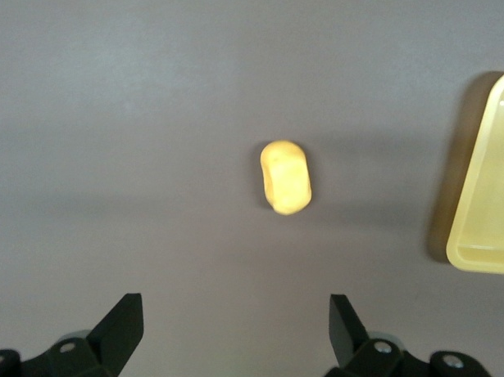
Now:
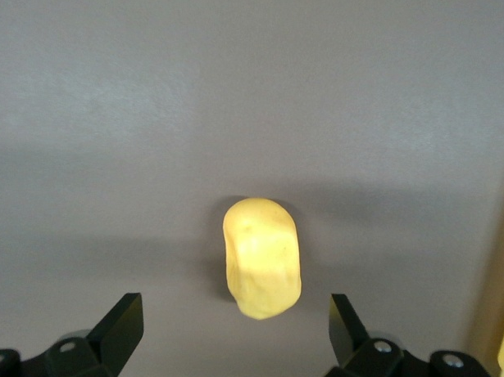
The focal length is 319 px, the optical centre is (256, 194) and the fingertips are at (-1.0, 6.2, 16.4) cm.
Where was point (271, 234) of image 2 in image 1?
[290, 161]
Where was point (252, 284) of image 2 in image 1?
[280, 192]
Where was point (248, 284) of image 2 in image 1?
[278, 192]
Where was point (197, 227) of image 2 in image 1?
[244, 163]
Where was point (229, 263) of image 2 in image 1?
[266, 182]
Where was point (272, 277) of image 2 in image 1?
[292, 187]
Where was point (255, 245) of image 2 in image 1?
[281, 169]
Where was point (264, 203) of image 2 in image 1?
[285, 142]
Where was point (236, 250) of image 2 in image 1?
[269, 173]
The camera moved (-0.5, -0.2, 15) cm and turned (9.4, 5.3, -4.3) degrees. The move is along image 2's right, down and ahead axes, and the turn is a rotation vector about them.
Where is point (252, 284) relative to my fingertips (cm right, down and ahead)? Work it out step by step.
Same point in image 1: (280, 192)
Lens distortion: small
Without the rotation = (280, 192) rotated by (-9.4, -5.3, 4.3) degrees = (249, 245)
Disparity in y = 245 − 284 = -39 px
Pixels from centre = 245 − 194 = 51 px
Depth = (focal length × move down − pixels from centre × move ahead) ÷ disparity = (319 × (-0.2) − 51 × 15) ÷ (-39) = (-63.8 − 765) ÷ (-39) = -828.8 ÷ (-39) = 21.3 cm
Right of the camera = (x − centre x) × depth ÷ focal length = (252 − 256) × 21.3 ÷ 319 = -0.3 cm
Down from the camera = (y − centre y) × depth ÷ focal length = (284 − 194) × 21.3 ÷ 319 = 6.0 cm
From the fingertips = (right, down, depth) − fingertips = (-0.3, 6.0, 21.3) − (-1.0, 6.2, 16.4) = (0.7, -0.2, 4.9) cm
Between the fingers? no
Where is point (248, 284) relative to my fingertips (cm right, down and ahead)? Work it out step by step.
Same point in image 1: (278, 192)
Lens distortion: small
Without the rotation = (278, 192) rotated by (-9.4, -5.3, 4.3) degrees = (247, 245)
Disparity in y = 245 − 284 = -39 px
Pixels from centre = 245 − 194 = 51 px
Depth = (focal length × move down − pixels from centre × move ahead) ÷ disparity = (319 × (-0.2) − 51 × 15) ÷ (-39) = (-63.8 − 765) ÷ (-39) = -828.8 ÷ (-39) = 21.3 cm
Right of the camera = (x − centre x) × depth ÷ focal length = (248 − 256) × 21.3 ÷ 319 = -0.5 cm
Down from the camera = (y − centre y) × depth ÷ focal length = (284 − 194) × 21.3 ÷ 319 = 6.0 cm
From the fingertips = (right, down, depth) − fingertips = (-0.5, 6.0, 21.3) − (-1.0, 6.2, 16.4) = (0.5, -0.2, 4.9) cm
Between the fingers? no
